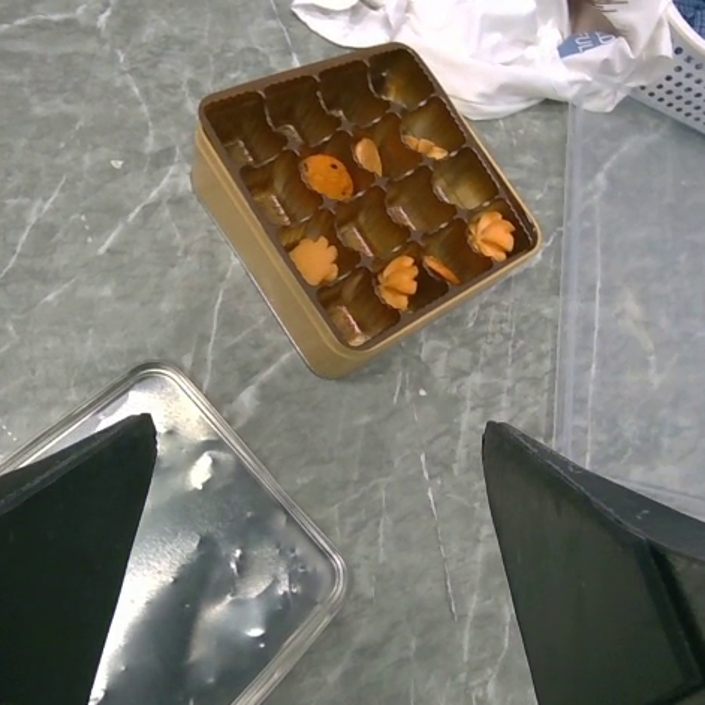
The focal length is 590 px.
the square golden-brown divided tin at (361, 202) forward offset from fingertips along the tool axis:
24.9 cm
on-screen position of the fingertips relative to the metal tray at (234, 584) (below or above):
above
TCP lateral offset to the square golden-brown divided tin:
right: 1.6 cm
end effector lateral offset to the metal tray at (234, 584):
left: 5.6 cm
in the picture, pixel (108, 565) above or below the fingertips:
below
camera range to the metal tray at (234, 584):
33.6 cm
